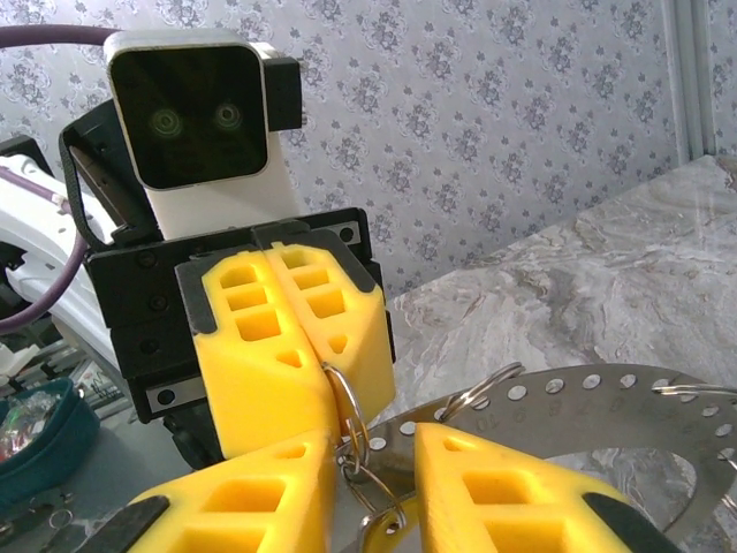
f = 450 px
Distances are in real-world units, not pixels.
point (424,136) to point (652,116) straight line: 38 centimeters
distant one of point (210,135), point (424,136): Point (424,136)
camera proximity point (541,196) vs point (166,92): Point (166,92)
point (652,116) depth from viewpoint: 72 centimeters
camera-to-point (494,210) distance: 74 centimeters
